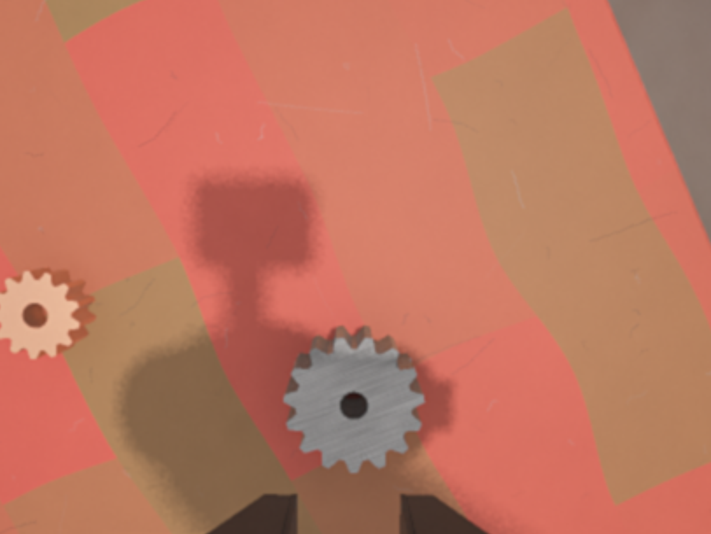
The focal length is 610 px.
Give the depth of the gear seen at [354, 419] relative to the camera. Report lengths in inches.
Its depth is about 8.7 in.
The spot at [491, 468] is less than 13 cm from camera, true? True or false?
False
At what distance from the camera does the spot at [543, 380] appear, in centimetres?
Maybe 24.3 cm.
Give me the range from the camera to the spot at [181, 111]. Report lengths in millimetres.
The spot at [181, 111] sits about 230 mm away.
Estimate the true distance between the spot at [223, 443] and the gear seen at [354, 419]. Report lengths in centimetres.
Just about 6.0 cm.
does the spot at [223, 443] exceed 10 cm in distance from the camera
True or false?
True
